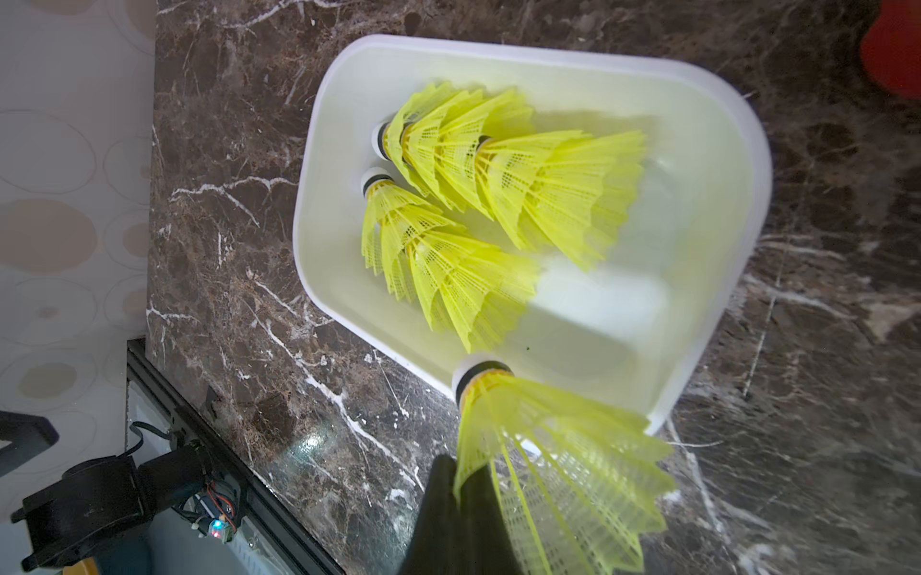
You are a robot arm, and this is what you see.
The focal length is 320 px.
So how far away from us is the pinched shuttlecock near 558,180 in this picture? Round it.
The pinched shuttlecock near 558,180 sits about 15 centimeters away.
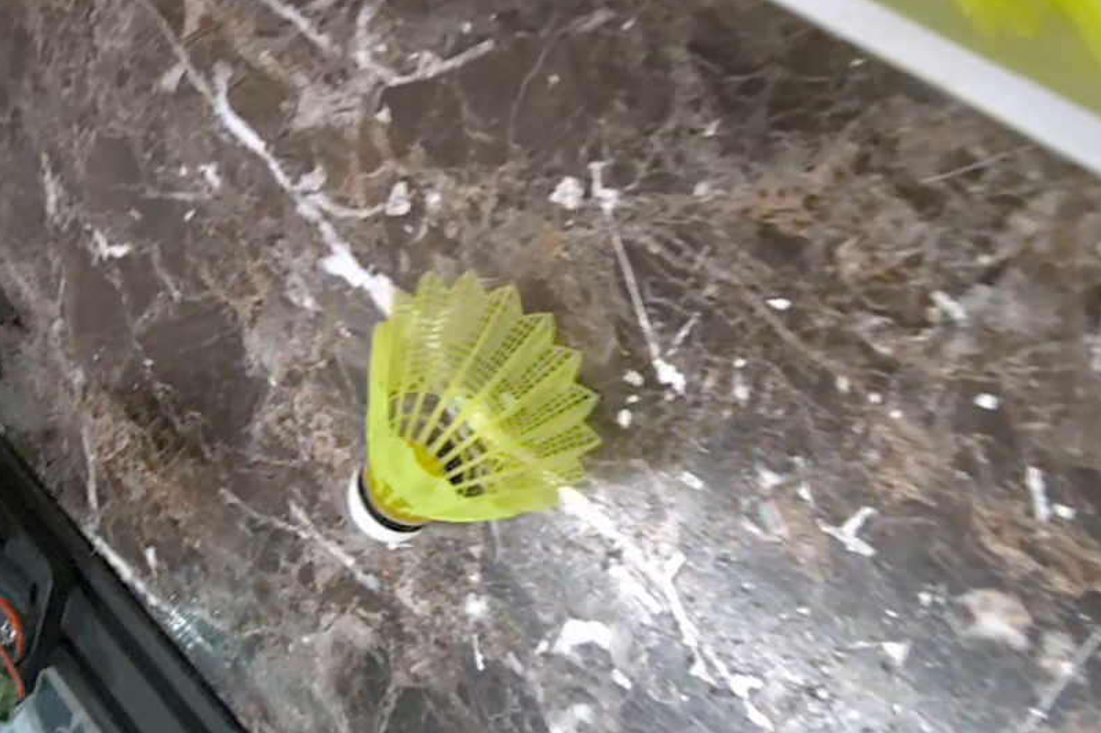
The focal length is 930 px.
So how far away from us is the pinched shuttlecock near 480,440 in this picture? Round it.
The pinched shuttlecock near 480,440 sits about 25 centimeters away.
